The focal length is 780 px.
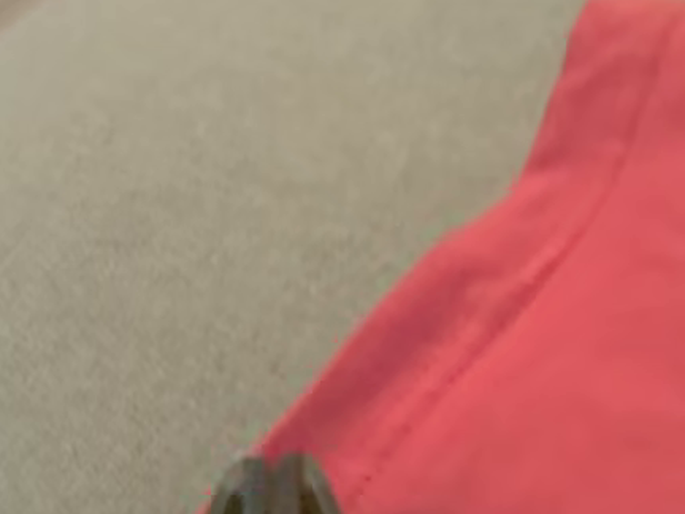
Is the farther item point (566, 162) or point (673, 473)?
point (566, 162)

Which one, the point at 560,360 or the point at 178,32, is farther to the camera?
the point at 178,32

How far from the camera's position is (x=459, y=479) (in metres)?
0.107

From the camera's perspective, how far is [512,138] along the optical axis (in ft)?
0.673

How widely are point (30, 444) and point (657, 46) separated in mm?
167

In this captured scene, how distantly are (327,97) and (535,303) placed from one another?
0.457 feet

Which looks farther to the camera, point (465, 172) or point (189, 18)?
point (189, 18)

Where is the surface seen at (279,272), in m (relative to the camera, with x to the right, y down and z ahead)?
(-0.016, 0.004, 0.202)

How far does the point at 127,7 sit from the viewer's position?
372 millimetres

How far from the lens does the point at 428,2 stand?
0.269 meters

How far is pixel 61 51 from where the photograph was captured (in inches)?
14.33

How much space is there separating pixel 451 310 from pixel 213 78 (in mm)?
185

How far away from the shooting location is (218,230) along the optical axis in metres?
0.224

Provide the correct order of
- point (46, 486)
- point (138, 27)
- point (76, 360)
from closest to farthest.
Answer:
point (46, 486) → point (76, 360) → point (138, 27)

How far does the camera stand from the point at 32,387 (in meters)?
0.212

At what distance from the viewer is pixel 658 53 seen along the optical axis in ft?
0.469

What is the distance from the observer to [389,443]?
115 millimetres

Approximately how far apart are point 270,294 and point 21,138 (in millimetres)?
169

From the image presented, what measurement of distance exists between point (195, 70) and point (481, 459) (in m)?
0.222

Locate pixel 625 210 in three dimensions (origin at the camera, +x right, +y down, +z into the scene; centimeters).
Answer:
(4.4, -0.7, 13.1)

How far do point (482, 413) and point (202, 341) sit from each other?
100 millimetres

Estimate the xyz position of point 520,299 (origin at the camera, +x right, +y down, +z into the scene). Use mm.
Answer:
(28, 7, 128)

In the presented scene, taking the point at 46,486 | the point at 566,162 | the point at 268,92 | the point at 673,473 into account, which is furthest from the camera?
the point at 268,92
